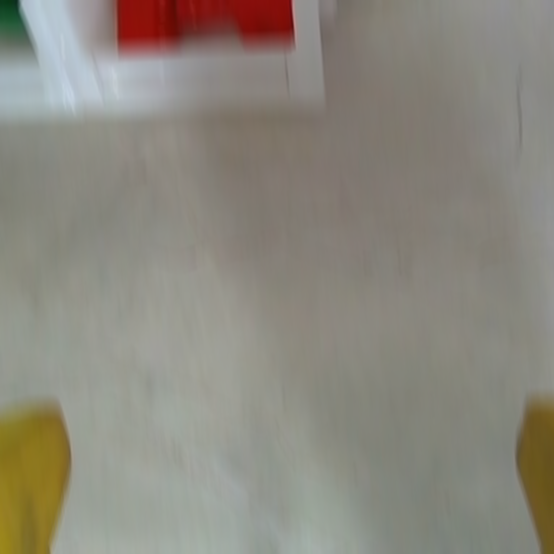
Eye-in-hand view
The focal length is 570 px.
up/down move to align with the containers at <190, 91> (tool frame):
up: 1.2 cm
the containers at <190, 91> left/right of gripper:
left
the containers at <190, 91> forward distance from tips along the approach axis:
18.9 cm
